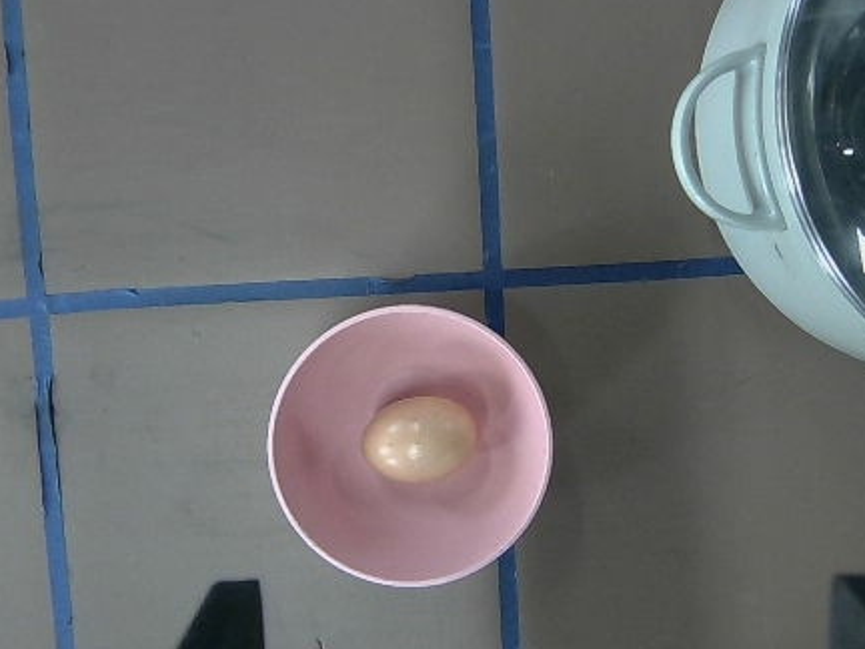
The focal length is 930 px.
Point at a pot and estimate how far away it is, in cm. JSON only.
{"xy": [753, 247], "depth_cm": 41.0}
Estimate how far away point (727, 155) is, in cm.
38.5
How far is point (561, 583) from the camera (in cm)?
49.6
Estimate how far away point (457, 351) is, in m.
0.462
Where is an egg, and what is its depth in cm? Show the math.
Location: (423, 441)
Edges: (365, 438), (475, 438)
Span in pixels = 475 - 365 = 110 px
Real span ≈ 5.6 cm
Depth = focal length * real span / span in pixels = 930 * 5.6 / 110 = 47.3 cm
